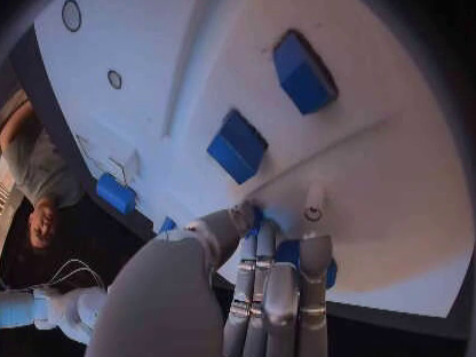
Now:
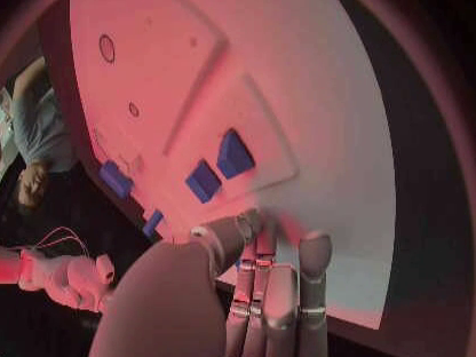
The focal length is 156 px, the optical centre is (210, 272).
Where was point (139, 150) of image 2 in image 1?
[132, 143]
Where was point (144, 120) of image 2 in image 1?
[130, 89]
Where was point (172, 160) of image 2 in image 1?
[178, 138]
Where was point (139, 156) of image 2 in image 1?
[135, 152]
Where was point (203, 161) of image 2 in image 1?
[234, 113]
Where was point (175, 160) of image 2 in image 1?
[183, 135]
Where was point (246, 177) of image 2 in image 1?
[315, 125]
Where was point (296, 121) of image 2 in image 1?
out of view
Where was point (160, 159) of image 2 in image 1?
[162, 144]
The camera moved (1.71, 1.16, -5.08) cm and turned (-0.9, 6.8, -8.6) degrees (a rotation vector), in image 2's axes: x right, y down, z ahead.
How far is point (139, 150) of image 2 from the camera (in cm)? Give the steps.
Same point in image 1: (132, 143)
Lens distortion: too large to triangulate
Depth by eye: about 15.5 cm
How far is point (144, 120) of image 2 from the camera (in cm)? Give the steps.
Same point in image 1: (130, 89)
Lens distortion: too large to triangulate
Depth by eye: about 10.4 cm
